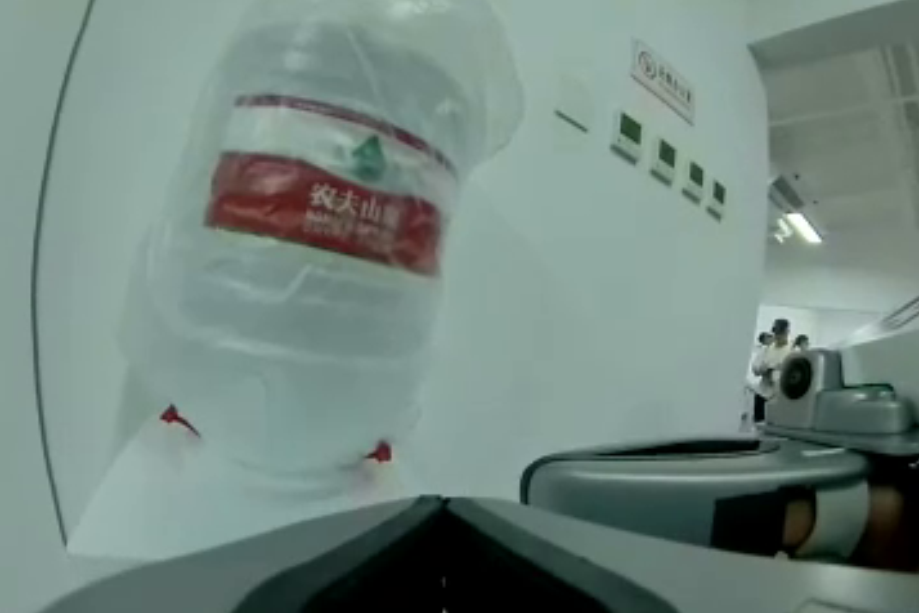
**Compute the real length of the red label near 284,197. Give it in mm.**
167 mm

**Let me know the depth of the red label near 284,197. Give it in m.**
0.232 m

